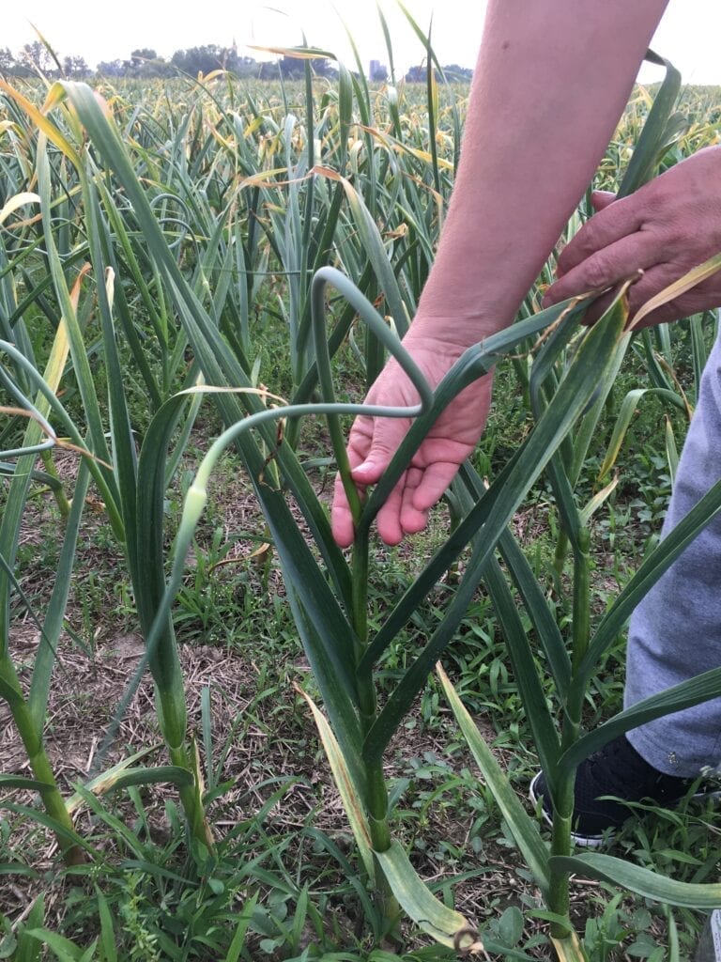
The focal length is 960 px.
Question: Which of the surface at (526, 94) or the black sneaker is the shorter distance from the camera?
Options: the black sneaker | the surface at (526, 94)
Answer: the surface at (526, 94)

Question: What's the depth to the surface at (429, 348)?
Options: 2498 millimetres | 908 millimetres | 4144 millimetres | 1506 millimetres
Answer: 908 millimetres

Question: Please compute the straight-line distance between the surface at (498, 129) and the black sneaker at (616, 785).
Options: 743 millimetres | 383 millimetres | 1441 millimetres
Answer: 743 millimetres

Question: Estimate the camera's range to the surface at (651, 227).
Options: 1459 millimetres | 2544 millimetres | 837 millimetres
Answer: 837 millimetres

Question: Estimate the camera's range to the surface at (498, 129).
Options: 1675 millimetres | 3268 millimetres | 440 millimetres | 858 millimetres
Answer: 858 millimetres

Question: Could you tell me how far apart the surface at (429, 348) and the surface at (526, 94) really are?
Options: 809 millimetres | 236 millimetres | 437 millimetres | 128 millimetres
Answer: 236 millimetres

